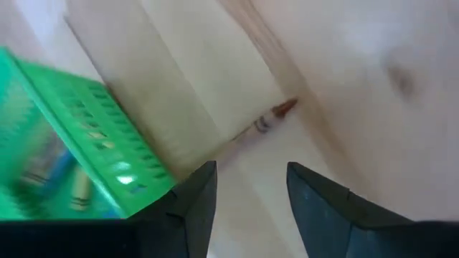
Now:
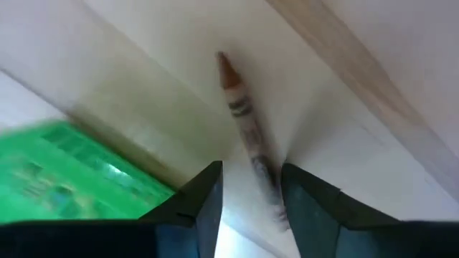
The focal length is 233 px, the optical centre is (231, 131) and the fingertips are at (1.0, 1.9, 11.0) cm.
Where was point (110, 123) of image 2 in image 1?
[134, 98]
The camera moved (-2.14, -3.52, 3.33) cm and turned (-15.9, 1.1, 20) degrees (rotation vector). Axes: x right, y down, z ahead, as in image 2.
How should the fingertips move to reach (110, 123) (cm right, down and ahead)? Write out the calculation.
Match in image 1: (134, 98)
Lens distortion: small
With the camera's turn undone = (134, 98) rotated by (15.9, -1.1, -20) degrees = (105, 68)
Shift in y = 68 − 123 = -55 px
Pixels from centre = 68 − 131 = -63 px
Depth = (focal length × move down − pixels from centre × move ahead) ÷ shift = (233 × (-3.52) − (-63) × 3.33) ÷ (-55) = (-820.16 − (-209.79)) ÷ (-55) = -610.37 ÷ (-55) = 11.1 cm
Right of the camera = (x − centre x) × depth ÷ focal length = (110 − 231) × 11.1 ÷ 233 = -5.8 cm
Down from the camera = (y − centre y) × depth ÷ focal length = (123 − 131) × 11.1 ÷ 233 = -0.4 cm
From the fingertips = (right, down, depth) − fingertips = (-5.8, -0.4, 11.1) − (1.0, 1.9, 11.0) = (-6.8, -2.3, 0.1) cm
Between the fingers? no
